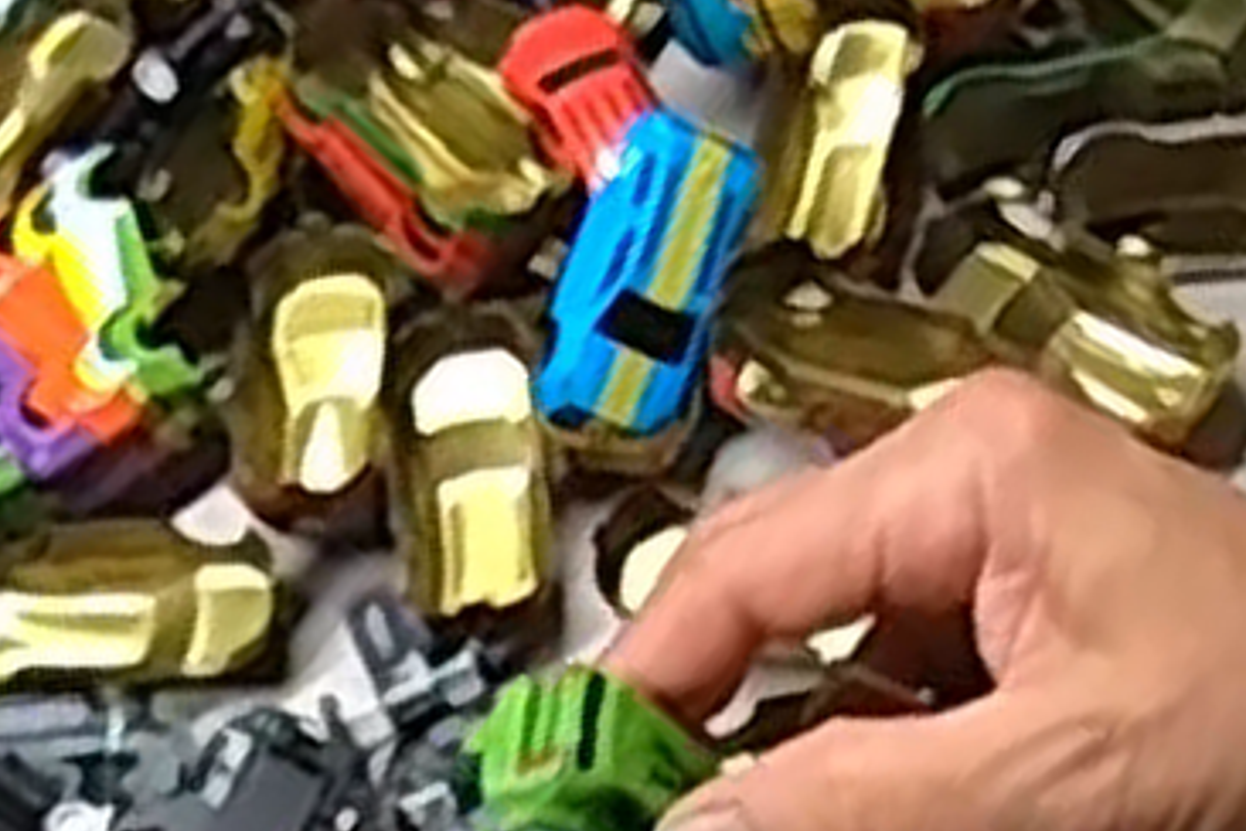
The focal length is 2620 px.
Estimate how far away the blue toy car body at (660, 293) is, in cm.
49.7
